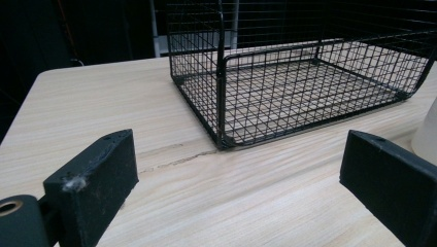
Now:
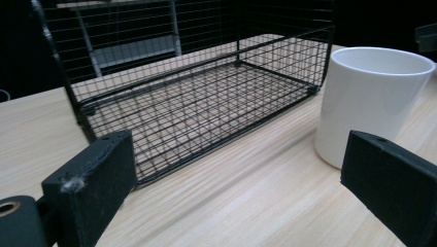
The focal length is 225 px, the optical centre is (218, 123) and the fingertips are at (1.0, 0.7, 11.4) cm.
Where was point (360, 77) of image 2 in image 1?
out of view
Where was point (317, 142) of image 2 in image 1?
[415, 143]
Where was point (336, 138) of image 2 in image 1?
out of view
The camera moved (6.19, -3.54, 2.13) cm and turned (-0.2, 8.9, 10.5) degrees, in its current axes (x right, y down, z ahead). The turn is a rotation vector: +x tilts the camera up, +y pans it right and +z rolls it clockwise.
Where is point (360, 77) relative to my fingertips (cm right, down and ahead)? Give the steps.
In image 1: out of view, so can't triangulate
Depth by eye ≈ 16.5 cm
Right of the camera = (x − centre x) × depth ÷ focal length = (360 − 218) × 16.5 ÷ 225 = 10.4 cm
Down from the camera = (y − centre y) × depth ÷ focal length = (77 − 123) × 16.5 ÷ 225 = -3.4 cm
From the fingertips = (right, down, depth) − fingertips = (10.4, -3.4, 16.5) − (1.0, 0.7, 11.4) = (9.4, -4.1, 5.1) cm
If I closed now, would that point be between the fingertips? no
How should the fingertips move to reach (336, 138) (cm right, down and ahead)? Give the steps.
In image 1: out of view, so can't triangulate
Depth by eye ≈ 20.2 cm
Right of the camera = (x − centre x) × depth ÷ focal length = (336 − 218) × 20.2 ÷ 225 = 10.6 cm
Down from the camera = (y − centre y) × depth ÷ focal length = (138 − 123) × 20.2 ÷ 225 = 1.3 cm
From the fingertips = (right, down, depth) − fingertips = (10.6, 1.3, 20.2) − (1.0, 0.7, 11.4) = (9.6, 0.6, 8.8) cm
If I closed now, would that point be between the fingertips? no
